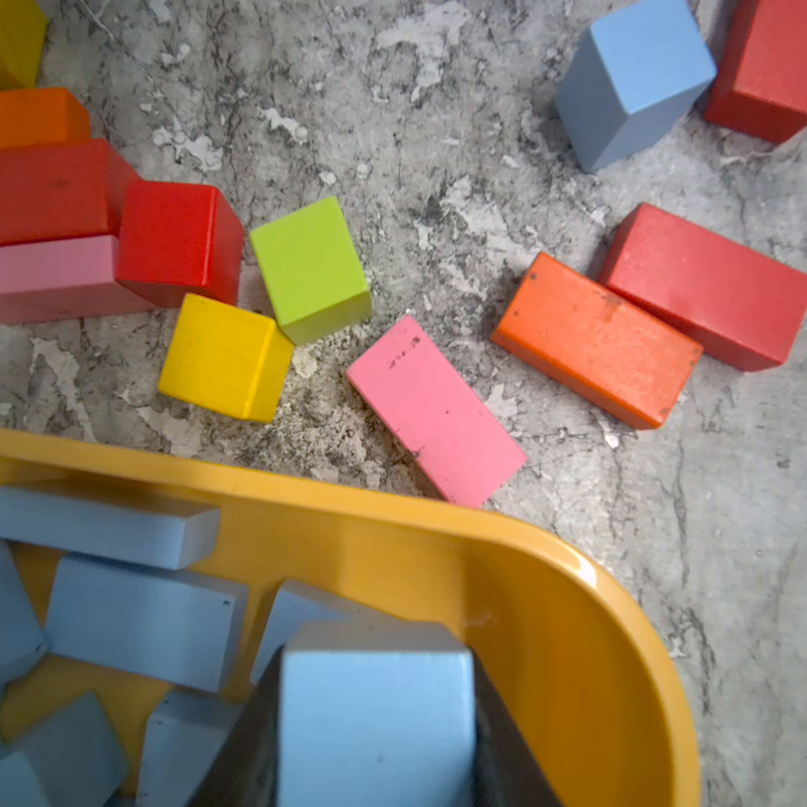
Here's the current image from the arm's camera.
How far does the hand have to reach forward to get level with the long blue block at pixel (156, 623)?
3.5 centimeters.
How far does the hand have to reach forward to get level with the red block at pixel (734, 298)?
8.0 centimeters.
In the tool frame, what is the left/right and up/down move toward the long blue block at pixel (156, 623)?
Left 6.5 centimeters; down 3.1 centimeters.
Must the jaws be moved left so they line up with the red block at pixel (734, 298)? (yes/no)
No.
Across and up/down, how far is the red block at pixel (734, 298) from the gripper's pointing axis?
Right 11.7 centimeters; up 5.4 centimeters.
